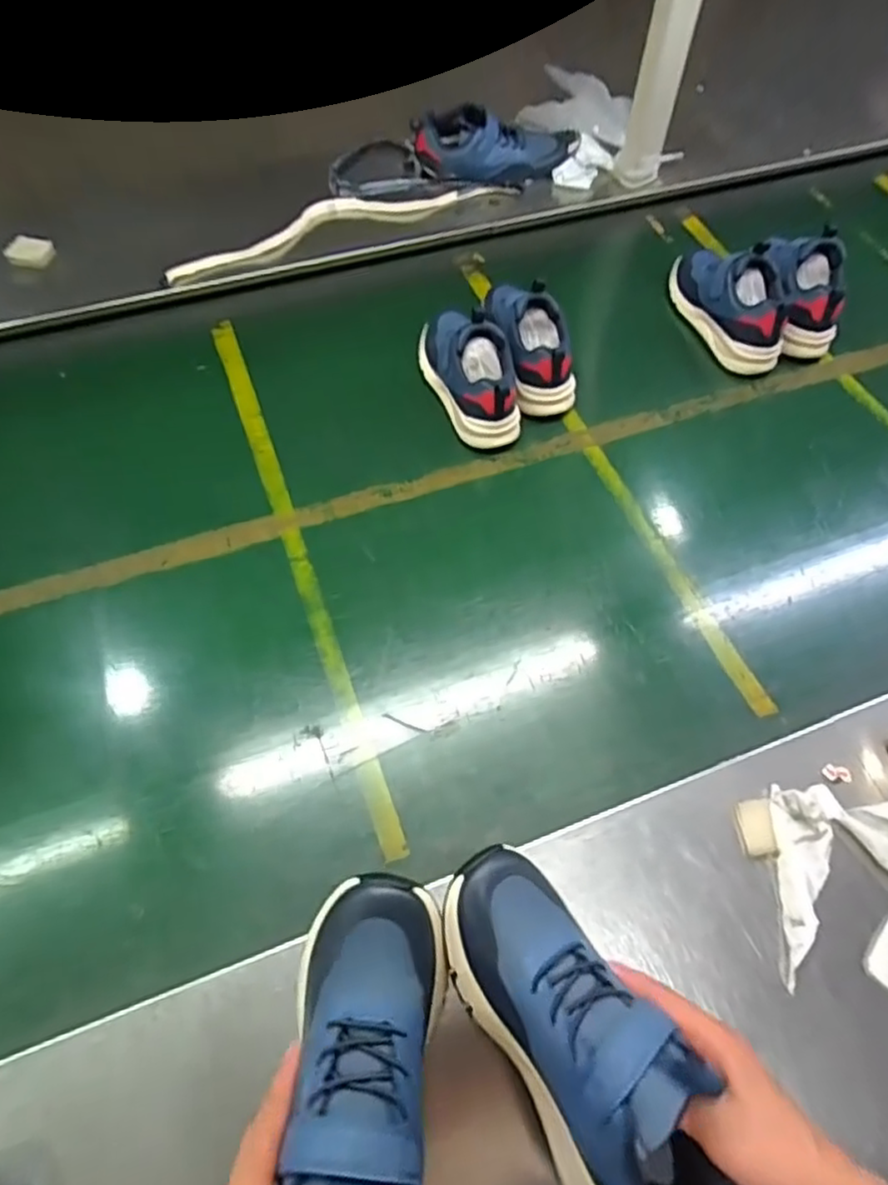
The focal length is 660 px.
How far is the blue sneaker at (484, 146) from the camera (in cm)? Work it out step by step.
Opposite edges: (410, 135), (574, 150)
True size across the view ≈ 23.0 cm
Size in the image = √((574 − 410)² + (150 − 135)²) = 165 px
Distance from the camera = focal length × true size / size in the image = 660 × 23.0 / 165 = 92.0 cm
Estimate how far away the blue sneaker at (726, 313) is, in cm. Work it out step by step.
Opposite edges: (746, 250), (746, 377)
True size across the view ≈ 15.6 cm
Size in the image = 377 − 250 = 127 px
Distance from the camera = focal length × true size / size in the image = 660 × 15.6 / 127 = 81.1 cm
